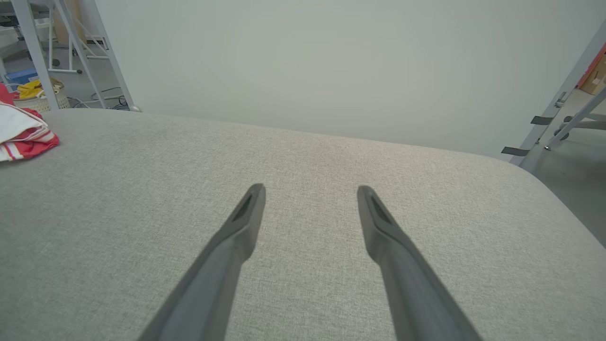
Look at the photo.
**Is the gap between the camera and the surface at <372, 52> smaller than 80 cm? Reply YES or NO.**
YES.

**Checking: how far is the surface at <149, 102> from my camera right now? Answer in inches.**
About 29.4 in.

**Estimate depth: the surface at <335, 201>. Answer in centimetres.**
Approximately 29.4 cm.

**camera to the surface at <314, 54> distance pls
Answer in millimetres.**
Approximately 556 mm.

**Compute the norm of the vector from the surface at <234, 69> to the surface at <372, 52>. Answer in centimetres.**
About 35.9 cm apart.

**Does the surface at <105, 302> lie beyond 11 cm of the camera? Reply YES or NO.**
YES.

